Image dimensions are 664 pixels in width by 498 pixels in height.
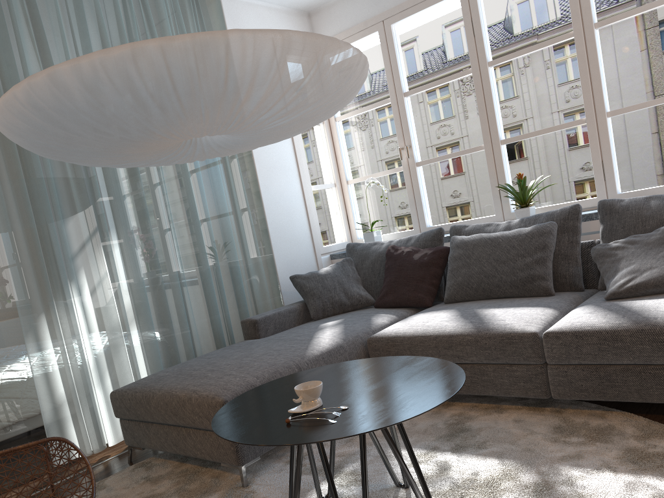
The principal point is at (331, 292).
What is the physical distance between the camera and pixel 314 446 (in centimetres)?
275

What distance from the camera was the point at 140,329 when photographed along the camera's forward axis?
3.39 metres

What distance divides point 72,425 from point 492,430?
2.15 m

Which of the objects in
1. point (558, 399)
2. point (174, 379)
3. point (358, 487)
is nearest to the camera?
point (358, 487)

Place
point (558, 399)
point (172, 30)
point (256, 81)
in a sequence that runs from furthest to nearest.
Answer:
1. point (172, 30)
2. point (558, 399)
3. point (256, 81)

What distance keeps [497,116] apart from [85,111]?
20278mm

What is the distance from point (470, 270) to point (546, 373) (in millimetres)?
980

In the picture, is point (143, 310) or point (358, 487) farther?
point (143, 310)

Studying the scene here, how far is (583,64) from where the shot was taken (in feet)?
11.6

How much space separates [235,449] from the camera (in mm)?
2430

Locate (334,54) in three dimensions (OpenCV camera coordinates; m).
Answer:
(0.01, -0.81, 1.96)

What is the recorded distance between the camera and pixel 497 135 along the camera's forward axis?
396cm

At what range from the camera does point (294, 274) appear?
4.39 metres

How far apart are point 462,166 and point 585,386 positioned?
206 feet

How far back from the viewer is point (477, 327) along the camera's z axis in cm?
274

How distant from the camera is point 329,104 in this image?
7.41 feet

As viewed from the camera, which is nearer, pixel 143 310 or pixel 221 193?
pixel 143 310

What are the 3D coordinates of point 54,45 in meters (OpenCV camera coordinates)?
(-1.51, -1.35, 3.13)

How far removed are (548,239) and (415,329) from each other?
910mm

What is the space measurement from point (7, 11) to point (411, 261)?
8.59 ft

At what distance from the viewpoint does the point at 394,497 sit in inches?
82.3

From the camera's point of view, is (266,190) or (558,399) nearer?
(558,399)

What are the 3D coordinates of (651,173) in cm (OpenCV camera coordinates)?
(2828, -1051, 5078)
